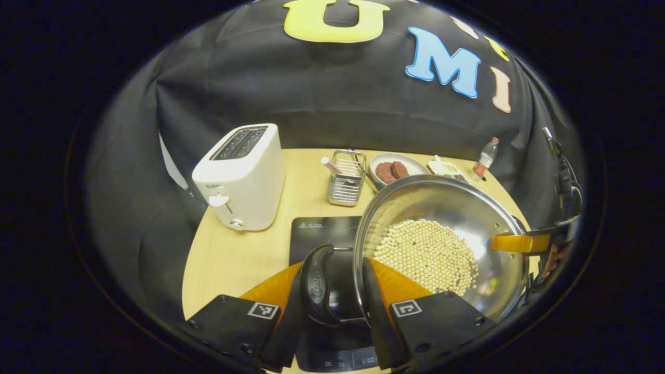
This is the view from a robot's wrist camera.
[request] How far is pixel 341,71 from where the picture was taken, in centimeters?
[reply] about 36.5 centimeters
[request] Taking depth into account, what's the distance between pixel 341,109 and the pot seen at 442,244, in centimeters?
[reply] about 47.3 centimeters
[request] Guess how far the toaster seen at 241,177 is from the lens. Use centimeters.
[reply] about 21.3 centimeters
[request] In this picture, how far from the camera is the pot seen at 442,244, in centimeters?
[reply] about 19.8 centimeters
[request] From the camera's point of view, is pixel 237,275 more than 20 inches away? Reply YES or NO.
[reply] NO
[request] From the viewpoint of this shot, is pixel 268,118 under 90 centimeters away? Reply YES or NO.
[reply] YES
